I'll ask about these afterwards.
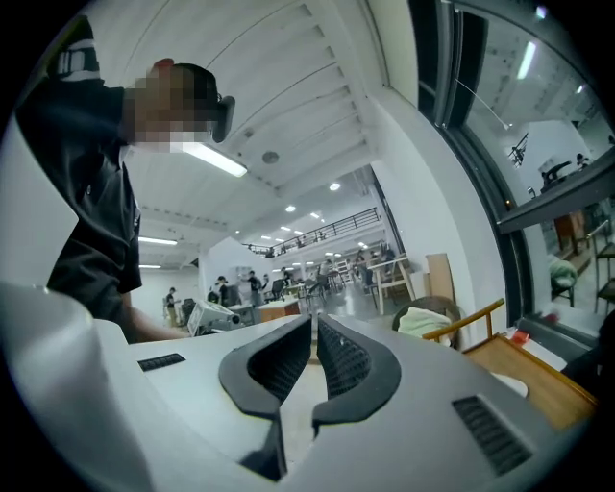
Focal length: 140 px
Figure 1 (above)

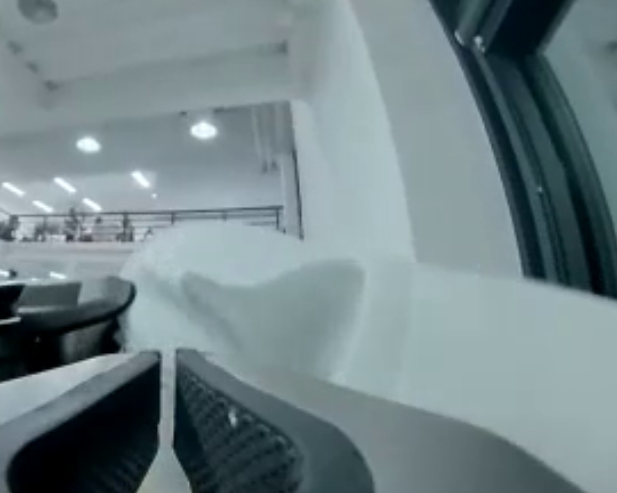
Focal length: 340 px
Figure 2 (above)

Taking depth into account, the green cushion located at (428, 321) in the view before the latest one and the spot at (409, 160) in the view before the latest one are 1.2 metres apart.
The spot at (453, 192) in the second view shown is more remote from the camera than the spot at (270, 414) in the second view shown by 0.7 metres.
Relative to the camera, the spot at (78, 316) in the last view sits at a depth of 0.2 metres.
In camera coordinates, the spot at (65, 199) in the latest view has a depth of 3.4 metres.
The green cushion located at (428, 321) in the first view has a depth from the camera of 0.8 metres.
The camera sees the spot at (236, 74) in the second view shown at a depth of 2.0 metres.
